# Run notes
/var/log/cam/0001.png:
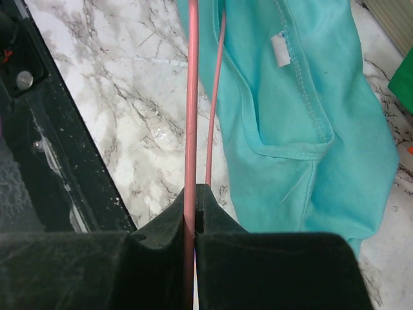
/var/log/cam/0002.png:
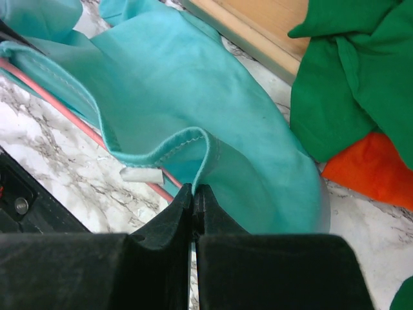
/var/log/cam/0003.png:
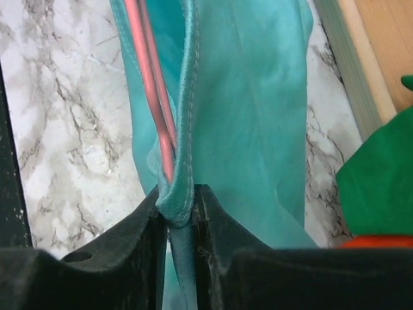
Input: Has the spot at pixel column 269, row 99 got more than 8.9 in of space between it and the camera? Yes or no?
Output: yes
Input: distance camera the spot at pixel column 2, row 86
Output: 15.8 in
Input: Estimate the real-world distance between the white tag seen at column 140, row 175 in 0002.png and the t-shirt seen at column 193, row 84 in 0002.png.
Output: 8.4 in
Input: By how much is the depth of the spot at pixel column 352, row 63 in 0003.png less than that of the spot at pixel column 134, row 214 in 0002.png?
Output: 3.0 in
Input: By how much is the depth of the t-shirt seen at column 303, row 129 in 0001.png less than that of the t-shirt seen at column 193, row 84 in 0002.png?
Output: 3.9 in
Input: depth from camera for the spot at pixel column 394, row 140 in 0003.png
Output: 11.0 in
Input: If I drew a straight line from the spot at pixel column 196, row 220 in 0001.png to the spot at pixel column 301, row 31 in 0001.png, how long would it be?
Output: 9.1 in
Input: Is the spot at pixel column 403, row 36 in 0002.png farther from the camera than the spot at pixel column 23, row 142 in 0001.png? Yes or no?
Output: no
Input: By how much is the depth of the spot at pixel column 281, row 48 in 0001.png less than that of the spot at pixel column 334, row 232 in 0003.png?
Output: 5.0 in
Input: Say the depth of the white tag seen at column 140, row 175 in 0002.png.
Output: 5.7 in
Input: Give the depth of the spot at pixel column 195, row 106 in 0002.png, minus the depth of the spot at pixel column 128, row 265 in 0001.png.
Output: 11.5 in
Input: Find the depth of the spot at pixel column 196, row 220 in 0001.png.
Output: 3.6 in
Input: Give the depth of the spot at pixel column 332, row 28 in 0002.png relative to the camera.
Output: 10.3 in
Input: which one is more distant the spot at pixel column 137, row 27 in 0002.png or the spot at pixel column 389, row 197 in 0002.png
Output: the spot at pixel column 137, row 27 in 0002.png
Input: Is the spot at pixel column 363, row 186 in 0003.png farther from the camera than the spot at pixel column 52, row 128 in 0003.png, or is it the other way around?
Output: the spot at pixel column 52, row 128 in 0003.png
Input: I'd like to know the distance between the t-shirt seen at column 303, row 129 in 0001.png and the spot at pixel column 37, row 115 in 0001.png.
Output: 14.7 in
